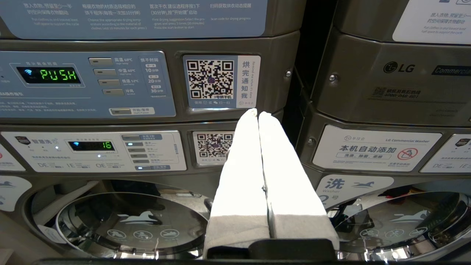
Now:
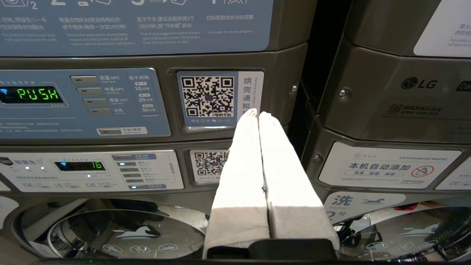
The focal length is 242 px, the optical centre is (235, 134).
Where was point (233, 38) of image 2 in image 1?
[233, 25]
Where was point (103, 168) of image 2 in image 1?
[112, 148]
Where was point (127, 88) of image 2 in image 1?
[139, 69]
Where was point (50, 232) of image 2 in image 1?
[58, 216]
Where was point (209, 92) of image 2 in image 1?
[211, 74]
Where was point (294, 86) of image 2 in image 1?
[288, 71]
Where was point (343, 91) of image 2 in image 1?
[332, 76]
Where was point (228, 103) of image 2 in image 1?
[228, 86]
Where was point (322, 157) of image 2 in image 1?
[315, 140]
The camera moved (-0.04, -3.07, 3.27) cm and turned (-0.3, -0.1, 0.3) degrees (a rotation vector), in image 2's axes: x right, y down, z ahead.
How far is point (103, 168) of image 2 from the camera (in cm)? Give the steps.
Match in image 1: (112, 148)
Lens distortion: small
With the camera's turn undone = (112, 148) rotated by (0.3, 0.1, -0.3) degrees = (113, 147)
Shift in y = 147 - 168 = -21 px
Pixels from centre = 147 - 134 = 13 px
Depth = (focal length * move down - pixels from centre * move ahead) / shift = (242 * (-3.07) - 13 * 3.27) / (-21) = (-742.94 - 42.51) / (-21) = -785.45 / (-21) = 37.4 cm
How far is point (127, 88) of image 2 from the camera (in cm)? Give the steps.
Match in image 1: (139, 69)
Lens distortion: small
With the camera's turn undone = (139, 69) rotated by (0.3, 0.1, -0.3) degrees = (139, 68)
Shift in y = 68 - 88 = -20 px
Pixels from centre = 68 - 134 = -66 px
Depth = (focal length * move down - pixels from centre * move ahead) / shift = (242 * (-3.07) - (-66) * 3.27) / (-20) = (-742.94 - (-215.82)) / (-20) = -527.12 / (-20) = 26.4 cm
